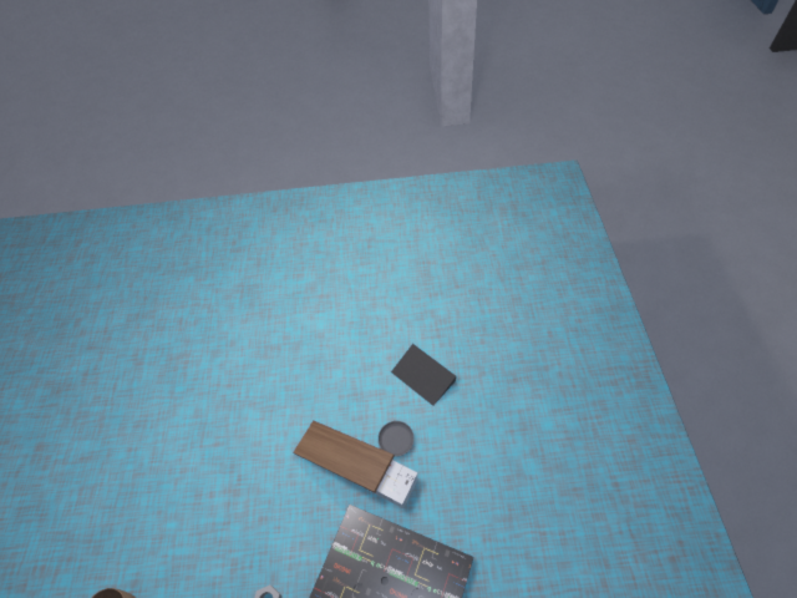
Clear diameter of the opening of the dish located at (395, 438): 54 mm
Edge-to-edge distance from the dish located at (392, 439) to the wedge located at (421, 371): 53 mm
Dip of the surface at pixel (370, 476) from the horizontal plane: 14°
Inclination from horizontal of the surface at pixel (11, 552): 0°
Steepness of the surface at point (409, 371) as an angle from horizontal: 19°
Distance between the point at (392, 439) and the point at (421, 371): 122 mm
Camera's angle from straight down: 34°
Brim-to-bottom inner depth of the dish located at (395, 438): 7 mm
